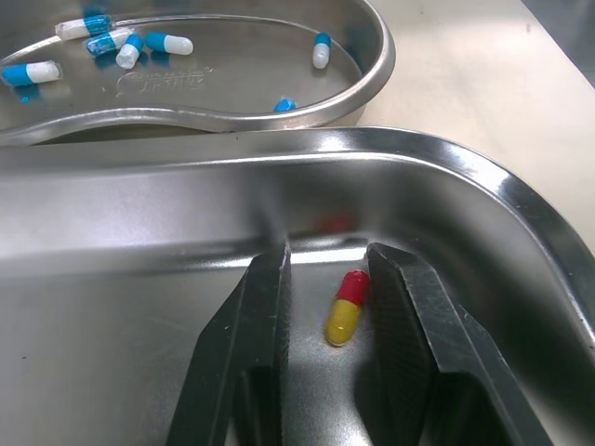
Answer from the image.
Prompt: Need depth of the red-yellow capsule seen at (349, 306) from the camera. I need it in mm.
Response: 97 mm

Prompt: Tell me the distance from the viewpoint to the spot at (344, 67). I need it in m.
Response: 0.154 m

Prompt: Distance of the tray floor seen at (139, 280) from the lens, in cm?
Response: 10.4 cm

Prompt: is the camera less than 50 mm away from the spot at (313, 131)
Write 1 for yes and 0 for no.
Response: 0

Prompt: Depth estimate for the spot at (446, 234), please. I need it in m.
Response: 0.099 m

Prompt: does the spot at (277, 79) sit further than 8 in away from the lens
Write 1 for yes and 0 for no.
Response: 0

